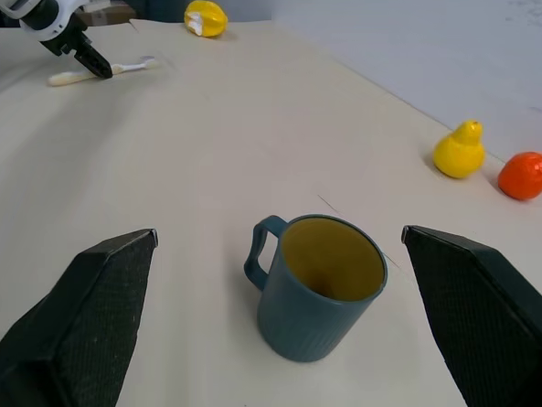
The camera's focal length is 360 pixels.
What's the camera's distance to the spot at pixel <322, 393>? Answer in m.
0.26m.
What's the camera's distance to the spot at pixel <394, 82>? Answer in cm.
75cm.
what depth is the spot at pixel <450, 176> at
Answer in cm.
55cm.
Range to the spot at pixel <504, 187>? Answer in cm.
54cm.
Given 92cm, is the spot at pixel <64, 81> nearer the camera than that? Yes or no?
Yes.
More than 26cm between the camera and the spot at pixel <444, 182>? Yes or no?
Yes.
